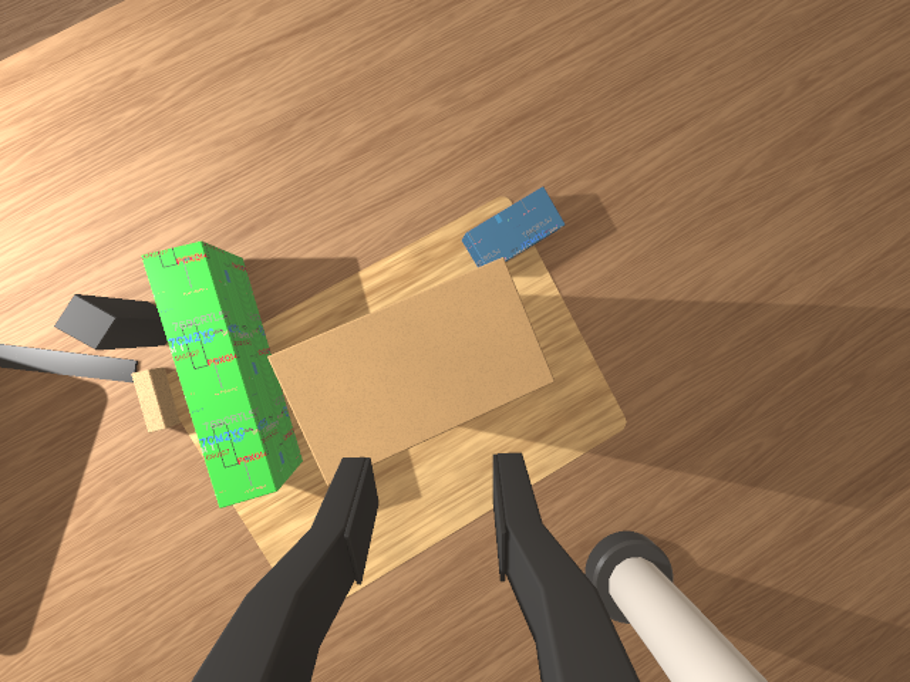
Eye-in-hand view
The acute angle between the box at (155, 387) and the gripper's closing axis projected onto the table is 78°.
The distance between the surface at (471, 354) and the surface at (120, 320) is 282 mm.
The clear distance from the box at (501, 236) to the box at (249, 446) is 211 mm.
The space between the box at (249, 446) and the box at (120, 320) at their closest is 26 mm.
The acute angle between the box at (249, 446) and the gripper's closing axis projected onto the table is 77°.
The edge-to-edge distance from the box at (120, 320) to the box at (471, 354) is 151 mm.
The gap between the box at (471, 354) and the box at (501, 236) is 30 mm.
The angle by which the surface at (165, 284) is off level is 0°.
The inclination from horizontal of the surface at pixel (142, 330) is 90°.
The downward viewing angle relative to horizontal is 84°.
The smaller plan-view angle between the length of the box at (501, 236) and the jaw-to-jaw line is 29°.
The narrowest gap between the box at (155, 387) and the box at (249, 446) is 53 mm.
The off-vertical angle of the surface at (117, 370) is 90°.
